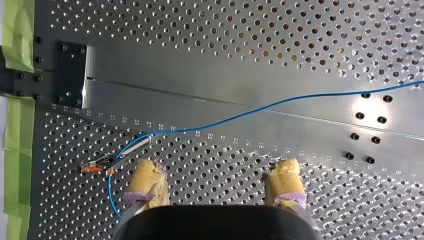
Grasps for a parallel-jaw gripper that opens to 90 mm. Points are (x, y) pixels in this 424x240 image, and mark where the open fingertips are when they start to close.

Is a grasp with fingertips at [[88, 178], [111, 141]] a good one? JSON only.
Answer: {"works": true}

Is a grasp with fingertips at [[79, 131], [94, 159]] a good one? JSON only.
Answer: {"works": false, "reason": "finger_hits_object"}

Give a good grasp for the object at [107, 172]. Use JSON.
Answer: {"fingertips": [[107, 149], [122, 177]]}

